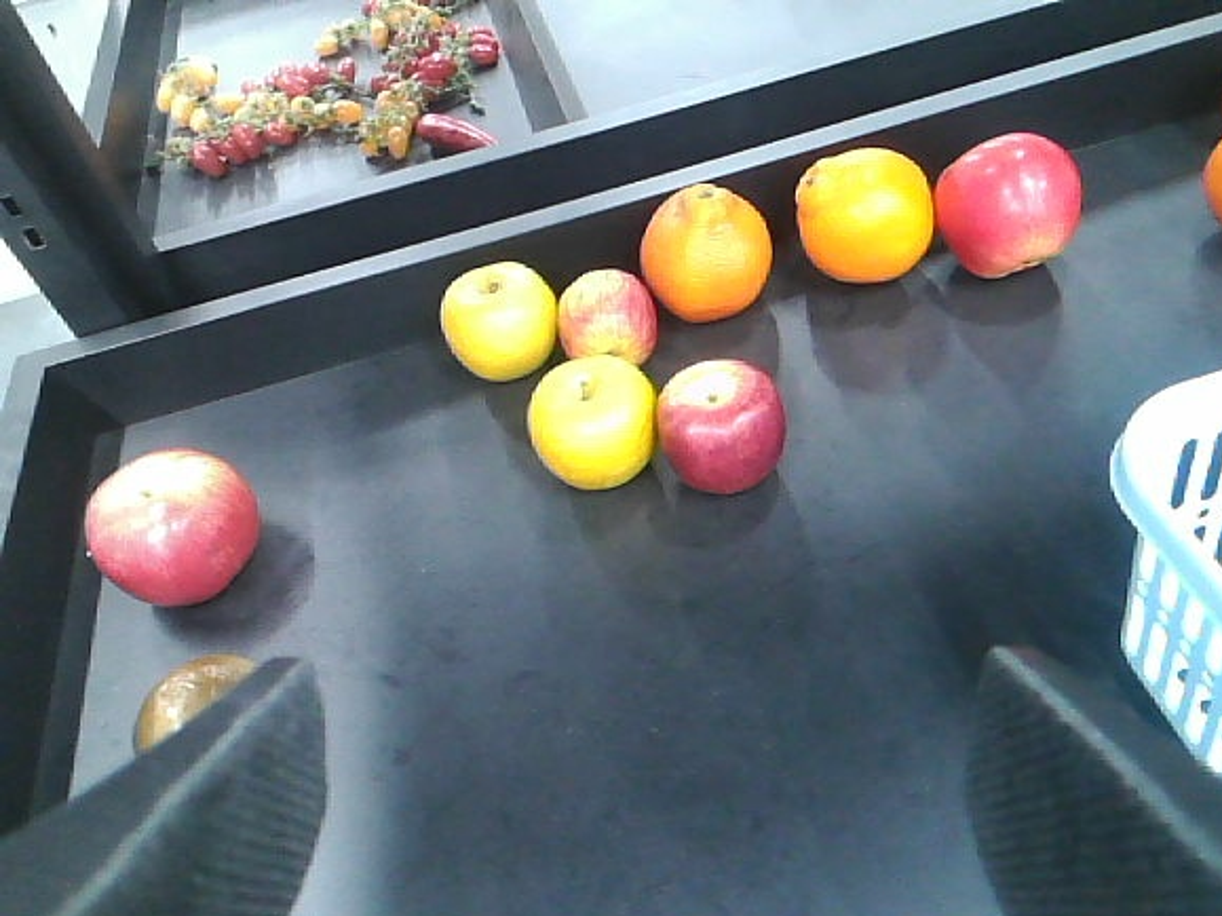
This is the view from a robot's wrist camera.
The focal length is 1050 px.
Q: please estimate depth for the round red apple seen at (172, 522)
Tell me briefly.
A: Looks like 600 mm.
Q: the orange seen at (705, 254) broader than 60 mm
Write 1 for yes and 0 for no.
A: 1
